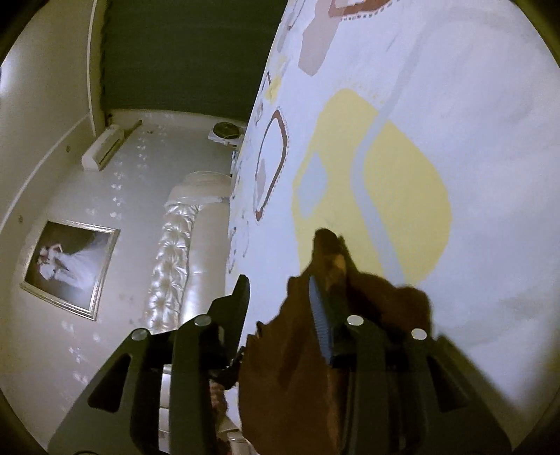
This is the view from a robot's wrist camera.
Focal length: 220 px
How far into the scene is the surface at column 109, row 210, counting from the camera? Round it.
About 160 cm.
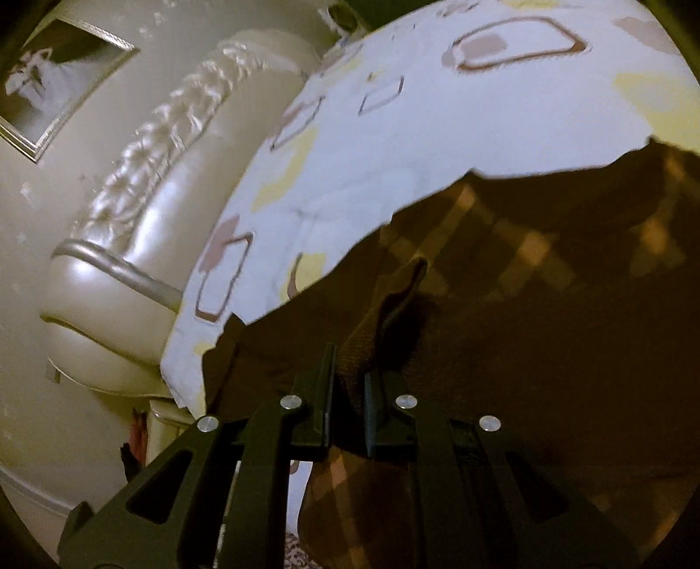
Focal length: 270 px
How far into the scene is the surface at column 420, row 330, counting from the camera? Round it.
About 18 cm.
